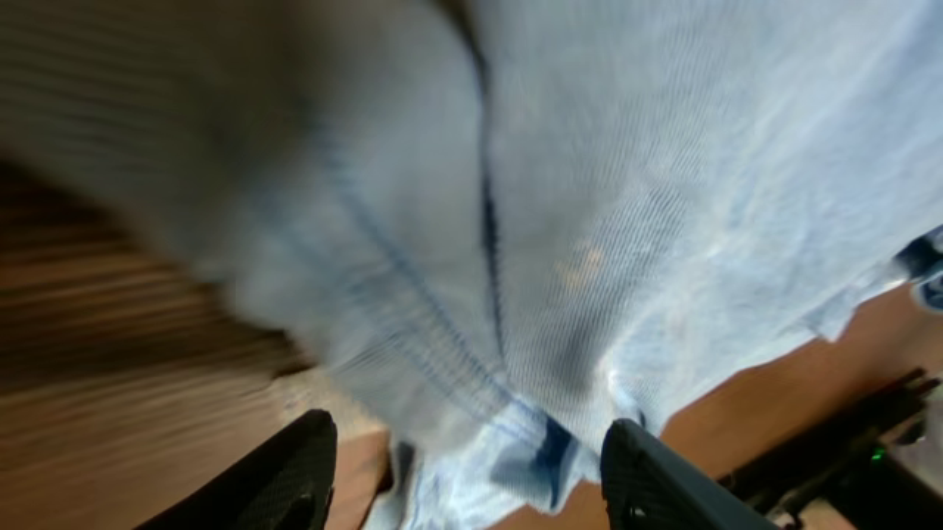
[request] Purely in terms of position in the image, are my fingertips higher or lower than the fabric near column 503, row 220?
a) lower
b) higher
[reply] a
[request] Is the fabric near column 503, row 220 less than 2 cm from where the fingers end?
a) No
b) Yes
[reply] a
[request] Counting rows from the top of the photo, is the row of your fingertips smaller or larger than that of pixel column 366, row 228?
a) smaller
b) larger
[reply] b
